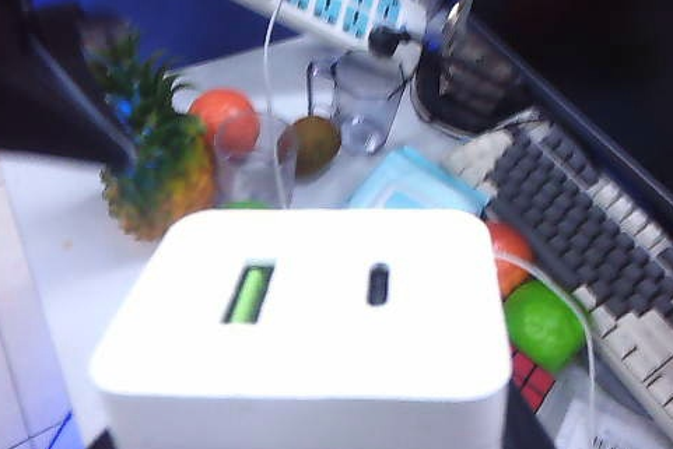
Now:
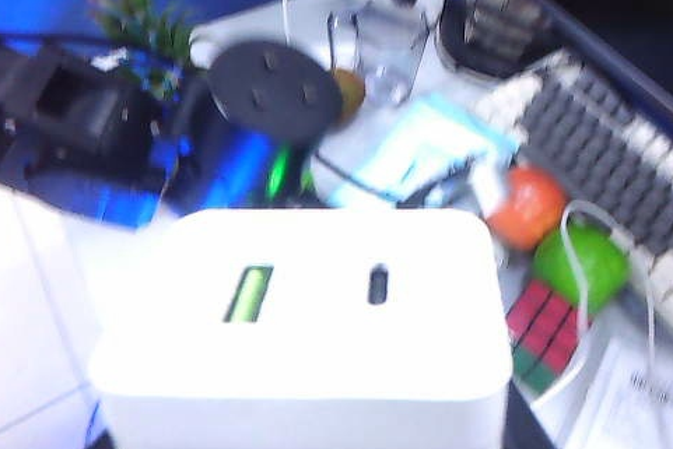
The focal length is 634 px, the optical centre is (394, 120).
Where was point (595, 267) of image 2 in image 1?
[558, 326]
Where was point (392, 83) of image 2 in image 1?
[367, 132]
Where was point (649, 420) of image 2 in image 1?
out of view
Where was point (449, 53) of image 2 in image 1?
[424, 106]
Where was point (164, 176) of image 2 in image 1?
moved
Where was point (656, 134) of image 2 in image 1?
[620, 194]
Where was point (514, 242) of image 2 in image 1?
hidden
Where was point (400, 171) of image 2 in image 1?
hidden
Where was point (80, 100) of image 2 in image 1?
moved
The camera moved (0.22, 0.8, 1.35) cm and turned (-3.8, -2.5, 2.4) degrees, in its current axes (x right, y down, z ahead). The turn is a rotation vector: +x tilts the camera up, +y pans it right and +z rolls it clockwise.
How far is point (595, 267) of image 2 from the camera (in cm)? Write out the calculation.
Same point in image 1: (558, 326)
Lens distortion: small
Without the rotation = (558, 326) rotated by (3.8, 2.5, -2.4) degrees = (592, 275)
Parallax in y = 275 - 267 = 8 px, too small to triangulate
Depth by eye ≈ 53.3 cm
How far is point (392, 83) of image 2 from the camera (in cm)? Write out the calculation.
Same point in image 1: (367, 132)
Lens distortion: small
Without the rotation = (367, 132) rotated by (3.8, 2.5, -2.4) degrees = (394, 90)
Parallax in y = 90 - 83 = 7 px, too small to triangulate
Depth by eye ≈ 68.4 cm
